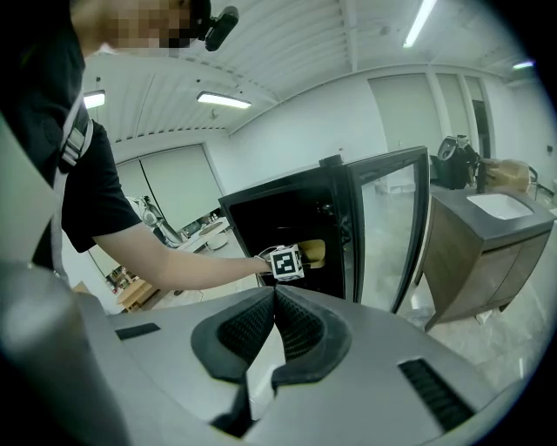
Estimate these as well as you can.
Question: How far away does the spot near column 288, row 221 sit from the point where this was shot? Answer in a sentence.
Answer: The distance between the lens and the spot near column 288, row 221 is 44cm.

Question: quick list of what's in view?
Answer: Gripper, person, open black cabinet, wood-sided cabinet, ceiling lights

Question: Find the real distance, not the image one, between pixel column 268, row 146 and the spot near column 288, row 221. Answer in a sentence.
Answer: A straight line from pixel column 268, row 146 to the spot near column 288, row 221 would be 370cm long.

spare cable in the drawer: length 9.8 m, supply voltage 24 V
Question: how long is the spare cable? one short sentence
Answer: The spare cable is 9.8 m long.

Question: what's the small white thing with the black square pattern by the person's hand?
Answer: It's a fiducial marker, like an ArUco tag.

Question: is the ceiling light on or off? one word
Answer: On

